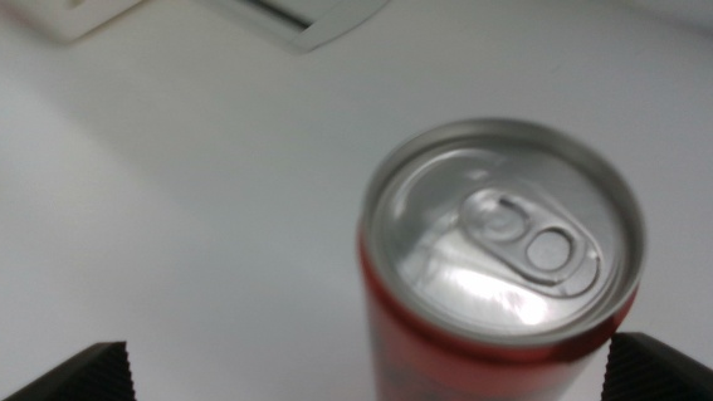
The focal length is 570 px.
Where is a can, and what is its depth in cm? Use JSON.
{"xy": [502, 277], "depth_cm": 14.7}
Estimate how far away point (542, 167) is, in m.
0.167
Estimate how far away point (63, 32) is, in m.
0.384
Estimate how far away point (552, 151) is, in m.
0.173
